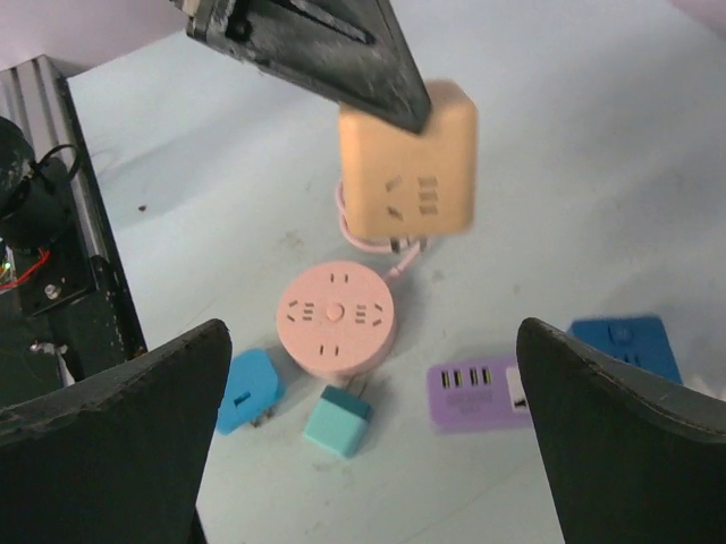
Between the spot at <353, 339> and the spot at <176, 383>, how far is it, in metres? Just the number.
0.292
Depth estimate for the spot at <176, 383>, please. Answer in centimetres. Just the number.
11.3
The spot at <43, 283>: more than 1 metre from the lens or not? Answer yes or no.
No
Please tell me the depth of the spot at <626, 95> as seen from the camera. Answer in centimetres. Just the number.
52.1
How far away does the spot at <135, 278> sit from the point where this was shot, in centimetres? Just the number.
49.1
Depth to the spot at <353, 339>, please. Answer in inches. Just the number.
15.8
